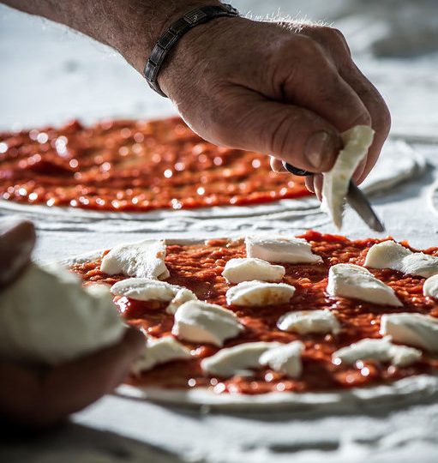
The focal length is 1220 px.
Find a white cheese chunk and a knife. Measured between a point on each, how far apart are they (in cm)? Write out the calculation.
White cheese chunk: pixel (345, 171), depth ≈ 60.6 cm
Knife: pixel (351, 200), depth ≈ 63.2 cm
Gap in the image plane ≈ 1.5 cm
Depth gap = 63.2 − 60.6 = 2.6 cm
Distance = √(gap in the image plane² + depth gap²) = √(1.5² + 2.6²) = 3.0 cm
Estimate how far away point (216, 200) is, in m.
0.85
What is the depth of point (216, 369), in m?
0.55
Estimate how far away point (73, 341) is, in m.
0.51
